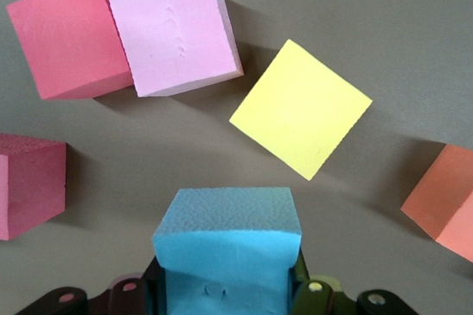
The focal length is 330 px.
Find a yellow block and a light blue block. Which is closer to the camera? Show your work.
Yellow block: at (301, 108), depth ≈ 19.6 cm
Light blue block: at (227, 243), depth ≈ 12.6 cm
Comparison: 12.6 < 19.6
Closer to the camera: light blue block
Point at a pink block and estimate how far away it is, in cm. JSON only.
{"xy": [19, 170], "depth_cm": 22.5}
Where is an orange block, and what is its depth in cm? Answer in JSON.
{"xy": [467, 200], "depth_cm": 19.9}
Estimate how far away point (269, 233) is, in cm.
12.5
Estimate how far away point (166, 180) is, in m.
0.272
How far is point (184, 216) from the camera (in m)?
0.136
